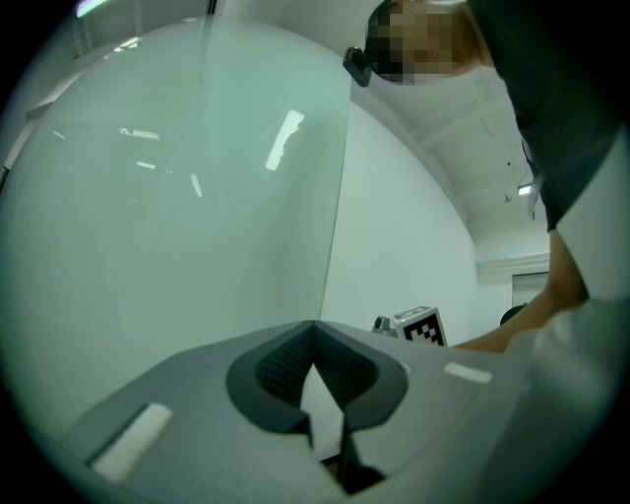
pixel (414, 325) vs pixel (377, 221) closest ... Pixel (414, 325)
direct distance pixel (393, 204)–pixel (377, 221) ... 16.5 cm
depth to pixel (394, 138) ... 79.5 cm
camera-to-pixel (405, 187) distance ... 68.5 cm
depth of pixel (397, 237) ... 56.5 cm
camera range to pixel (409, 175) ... 75.2 cm
